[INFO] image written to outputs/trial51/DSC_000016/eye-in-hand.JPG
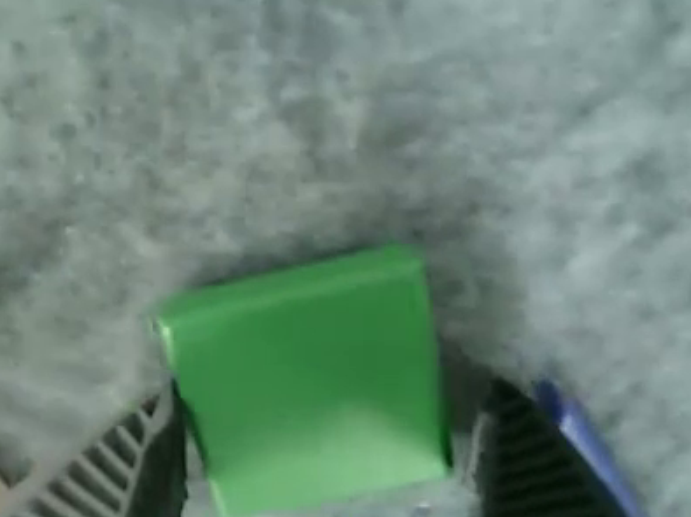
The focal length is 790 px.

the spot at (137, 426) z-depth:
0.107m
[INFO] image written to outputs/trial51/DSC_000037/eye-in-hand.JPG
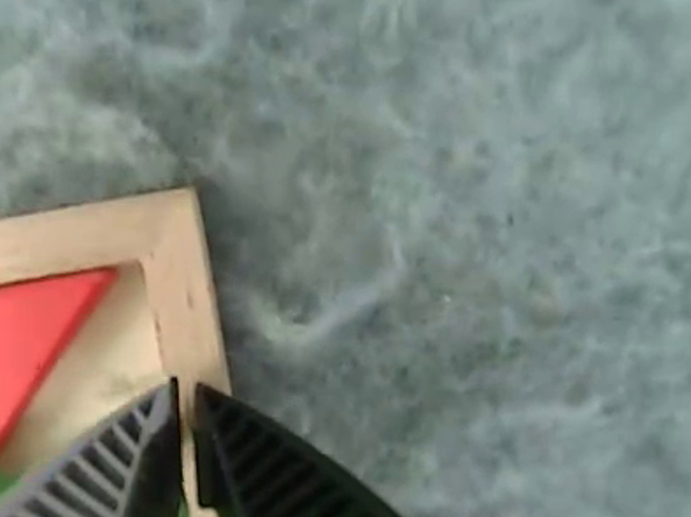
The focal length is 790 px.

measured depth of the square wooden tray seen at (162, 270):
0.117m
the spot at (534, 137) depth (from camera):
0.128m
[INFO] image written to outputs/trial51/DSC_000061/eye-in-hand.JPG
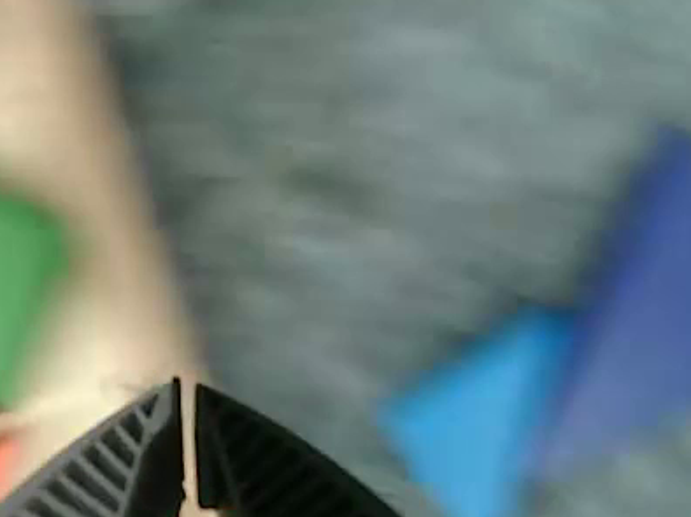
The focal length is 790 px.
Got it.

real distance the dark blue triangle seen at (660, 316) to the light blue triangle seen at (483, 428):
0.034m
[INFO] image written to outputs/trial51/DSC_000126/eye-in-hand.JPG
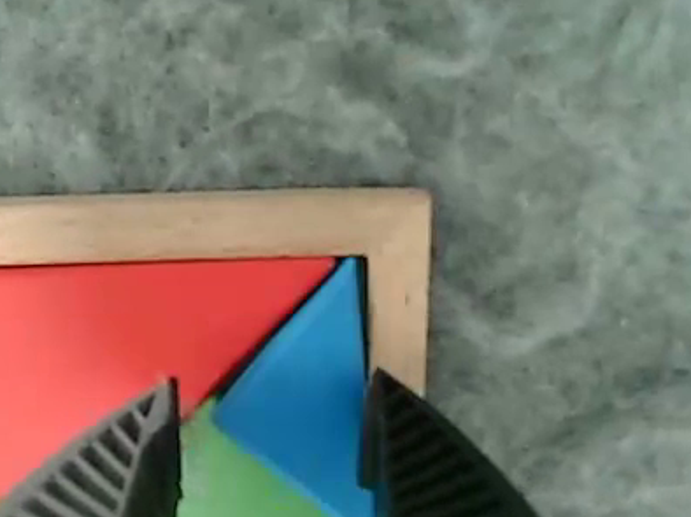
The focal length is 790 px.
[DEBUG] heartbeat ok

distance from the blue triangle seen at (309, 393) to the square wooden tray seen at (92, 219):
0.044m
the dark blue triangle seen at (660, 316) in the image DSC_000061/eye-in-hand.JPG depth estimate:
0.138m
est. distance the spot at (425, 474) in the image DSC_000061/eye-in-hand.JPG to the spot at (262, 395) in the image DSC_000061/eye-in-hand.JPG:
0.033m
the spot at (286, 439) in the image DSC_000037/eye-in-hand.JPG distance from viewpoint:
0.110m
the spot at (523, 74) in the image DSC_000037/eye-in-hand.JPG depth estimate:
0.127m
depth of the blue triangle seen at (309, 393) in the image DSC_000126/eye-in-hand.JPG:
0.128m
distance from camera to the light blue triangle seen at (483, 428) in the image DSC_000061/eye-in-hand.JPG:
0.139m
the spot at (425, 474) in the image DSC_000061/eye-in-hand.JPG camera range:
0.141m
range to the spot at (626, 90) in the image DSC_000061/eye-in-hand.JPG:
0.142m
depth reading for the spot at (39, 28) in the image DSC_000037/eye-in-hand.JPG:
0.120m
